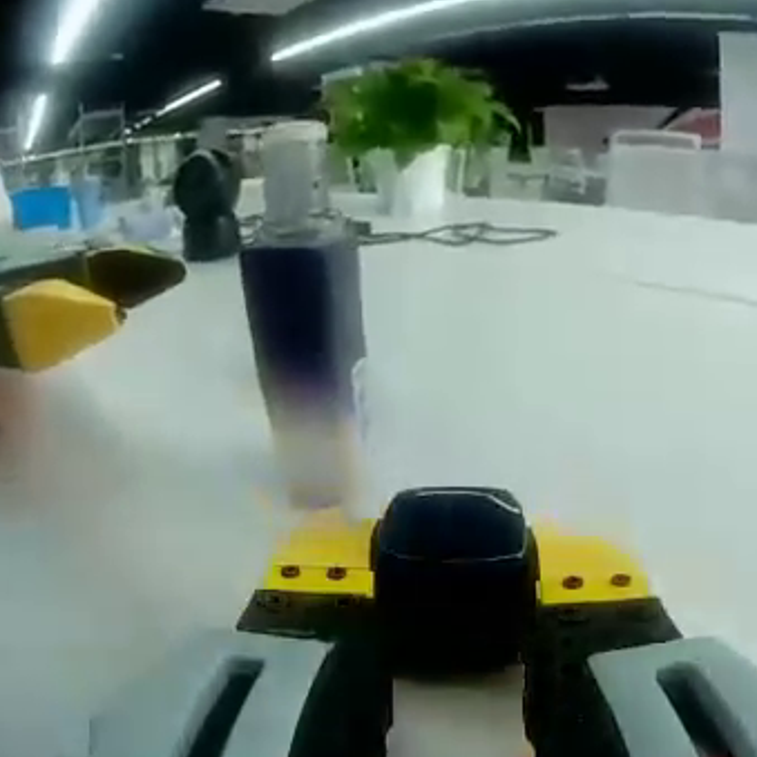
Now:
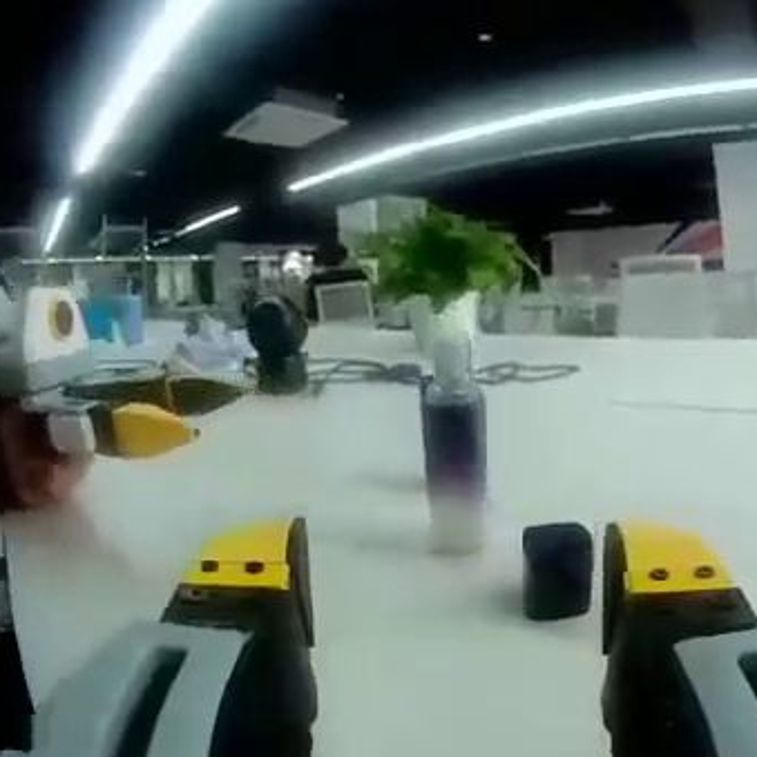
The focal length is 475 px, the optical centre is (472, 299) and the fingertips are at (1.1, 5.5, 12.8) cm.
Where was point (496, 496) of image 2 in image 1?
[427, 386]
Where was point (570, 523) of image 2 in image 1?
[485, 486]
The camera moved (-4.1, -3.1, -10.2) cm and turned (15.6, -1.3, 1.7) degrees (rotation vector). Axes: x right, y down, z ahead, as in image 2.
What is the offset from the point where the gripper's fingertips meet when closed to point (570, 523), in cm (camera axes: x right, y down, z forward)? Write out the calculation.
In image 1: (485, 486)
Lens distortion: too large to triangulate
Depth by eye ≈ 19.1 cm
Right of the camera ≈ 4.3 cm
Down from the camera ≈ 9.9 cm
Offset = (right, down, depth) - fingertips = (4.3, 9.9, 19.1) - (1.1, 5.5, 12.8) = (3.2, 4.4, 6.3) cm
Between the fingers? no
